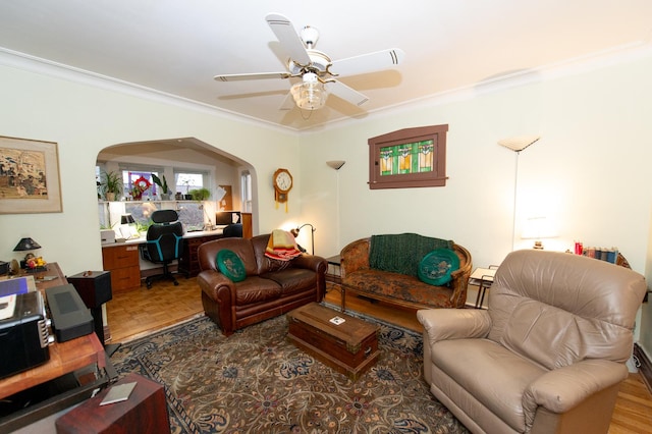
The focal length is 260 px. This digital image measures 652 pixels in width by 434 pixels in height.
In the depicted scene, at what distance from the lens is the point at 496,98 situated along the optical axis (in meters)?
2.92

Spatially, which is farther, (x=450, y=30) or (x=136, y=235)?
(x=136, y=235)

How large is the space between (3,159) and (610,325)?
4.53 m

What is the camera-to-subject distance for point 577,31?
6.63 feet

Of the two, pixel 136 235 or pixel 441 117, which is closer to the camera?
pixel 441 117

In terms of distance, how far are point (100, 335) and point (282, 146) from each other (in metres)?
3.49

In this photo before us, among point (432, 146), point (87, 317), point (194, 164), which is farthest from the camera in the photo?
point (194, 164)

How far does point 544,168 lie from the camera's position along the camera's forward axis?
270cm

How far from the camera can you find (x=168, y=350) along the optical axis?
8.08 feet

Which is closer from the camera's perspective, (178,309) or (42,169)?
(42,169)

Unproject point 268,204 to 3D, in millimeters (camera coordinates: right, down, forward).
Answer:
(-976, -216, 4461)

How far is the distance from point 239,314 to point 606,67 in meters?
4.20

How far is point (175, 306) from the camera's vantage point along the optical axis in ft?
11.5

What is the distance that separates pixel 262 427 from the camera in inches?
65.7

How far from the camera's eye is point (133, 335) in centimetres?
273

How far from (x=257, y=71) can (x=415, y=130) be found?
6.81ft

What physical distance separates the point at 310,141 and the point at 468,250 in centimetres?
308

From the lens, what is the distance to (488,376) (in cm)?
149

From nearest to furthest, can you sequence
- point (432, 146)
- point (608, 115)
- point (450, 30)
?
point (450, 30), point (608, 115), point (432, 146)

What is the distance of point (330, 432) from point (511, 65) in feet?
11.3

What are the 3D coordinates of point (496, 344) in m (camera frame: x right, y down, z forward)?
(1.22, 0.91, 1.88)

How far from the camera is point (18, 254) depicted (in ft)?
7.66

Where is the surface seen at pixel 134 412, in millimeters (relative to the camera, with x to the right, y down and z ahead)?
(-808, 825, 1112)
